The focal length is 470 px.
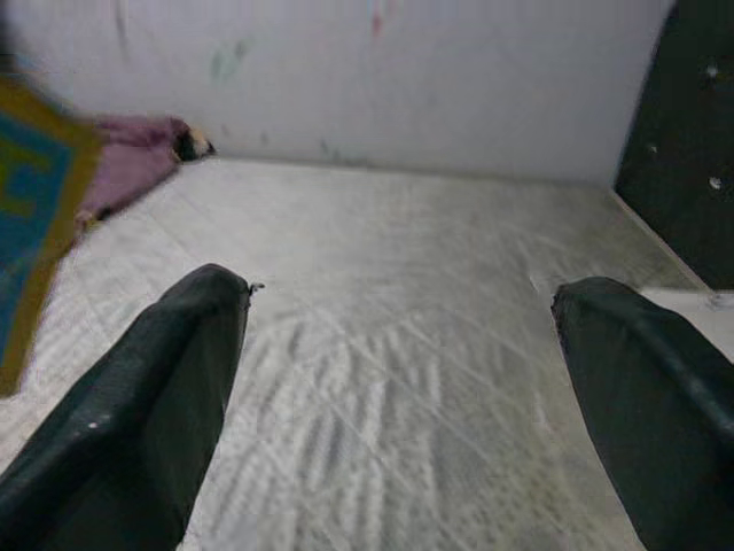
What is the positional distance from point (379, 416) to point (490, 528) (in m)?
0.177

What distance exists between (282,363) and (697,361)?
629mm

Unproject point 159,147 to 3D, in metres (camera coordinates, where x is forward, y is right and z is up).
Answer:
(1.342, -0.597, 0.357)

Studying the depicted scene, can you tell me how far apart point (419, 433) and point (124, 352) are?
1.772 feet

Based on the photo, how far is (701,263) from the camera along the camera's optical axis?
906 mm

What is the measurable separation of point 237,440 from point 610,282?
1.741 feet

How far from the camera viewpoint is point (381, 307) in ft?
2.593

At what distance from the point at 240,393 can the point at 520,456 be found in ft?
1.159

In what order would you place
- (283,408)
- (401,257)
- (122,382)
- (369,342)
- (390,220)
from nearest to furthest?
(122,382)
(283,408)
(369,342)
(401,257)
(390,220)

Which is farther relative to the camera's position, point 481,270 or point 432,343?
point 481,270

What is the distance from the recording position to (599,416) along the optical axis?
0.283 ft

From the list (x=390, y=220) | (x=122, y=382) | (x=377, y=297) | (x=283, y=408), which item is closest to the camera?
(x=122, y=382)

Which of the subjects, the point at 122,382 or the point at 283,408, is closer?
the point at 122,382

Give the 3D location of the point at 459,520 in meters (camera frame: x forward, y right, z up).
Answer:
(0.472, 0.093, -0.252)

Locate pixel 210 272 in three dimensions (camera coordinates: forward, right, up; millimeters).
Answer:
(93, -31, 0)

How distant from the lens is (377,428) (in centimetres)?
56.6

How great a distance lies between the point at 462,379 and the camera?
64.8cm

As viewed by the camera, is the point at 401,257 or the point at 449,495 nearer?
the point at 449,495

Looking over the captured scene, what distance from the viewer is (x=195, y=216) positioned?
107.4 centimetres

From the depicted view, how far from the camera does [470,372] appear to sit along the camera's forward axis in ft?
2.165

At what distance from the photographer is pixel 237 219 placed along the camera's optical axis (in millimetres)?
1069

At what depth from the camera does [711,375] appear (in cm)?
6.3

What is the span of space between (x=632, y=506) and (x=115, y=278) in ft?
2.976
